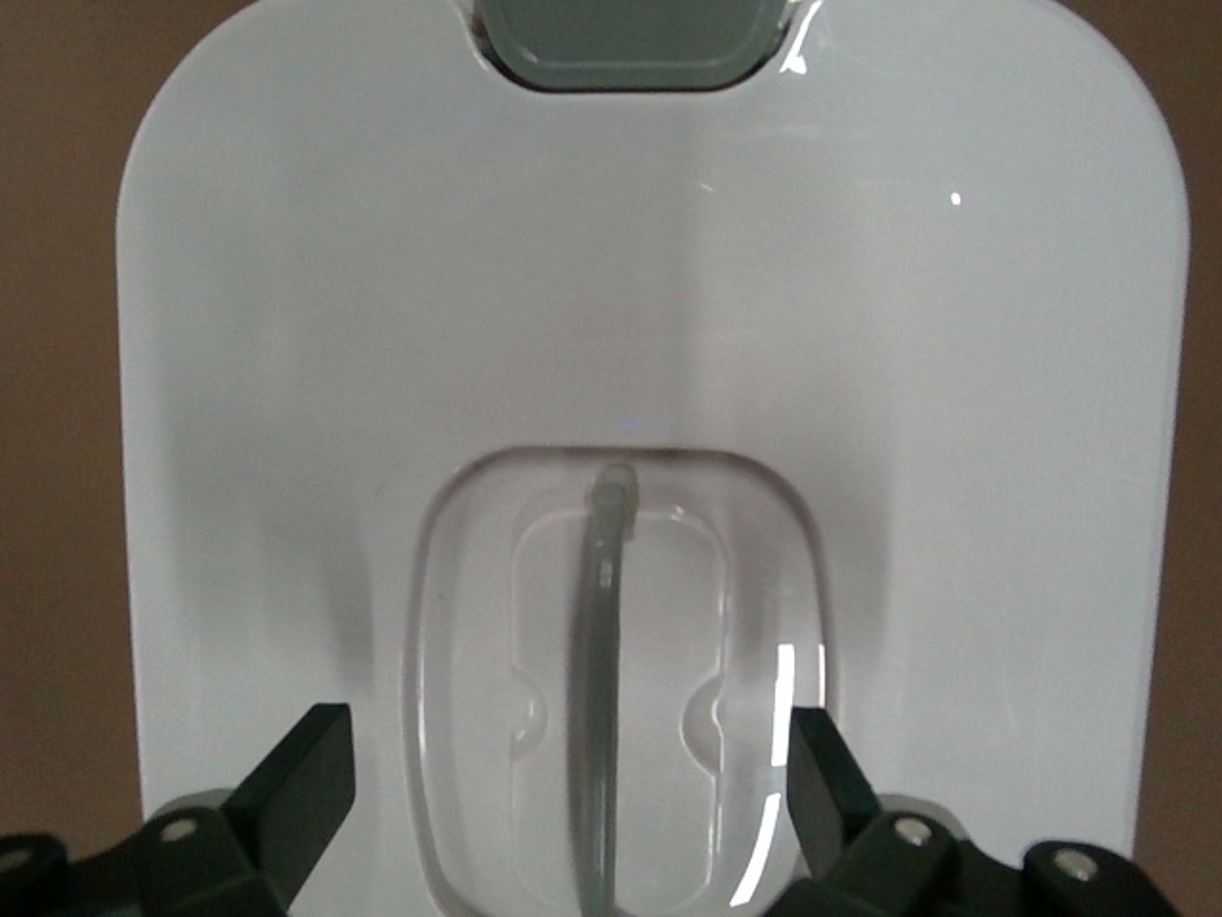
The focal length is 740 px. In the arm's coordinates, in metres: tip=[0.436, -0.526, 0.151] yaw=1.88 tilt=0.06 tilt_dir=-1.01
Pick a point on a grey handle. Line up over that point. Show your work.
Grey handle: at (598, 686)
Going straight down, the gripper lands at: (572, 738)
Gap right in the picture ≈ 0.006 m
Gap up in the picture ≈ 0.013 m
Picture right, in the arm's axes = (cos(yaw), sin(yaw)) = (cos(1.88), sin(1.88)) = (-0.304, 0.953)
Picture up, in the arm's axes = (-sin(yaw), cos(yaw)) = (-0.953, -0.304)
Move = gap right · picture right + gap up · picture up = 0.006 · (-0.304, 0.953) + 0.013 · (-0.953, -0.304) = (-0.014, 0.002) m
Target = tip + move = (0.436, -0.526) + (-0.014, 0.002) = (0.422, -0.524) m
Length of the move = √((-0.014)² + 0.002²) = 0.014 m
Lined up before the move (within 0.02 m)? 0.014 < 0.02, so yes
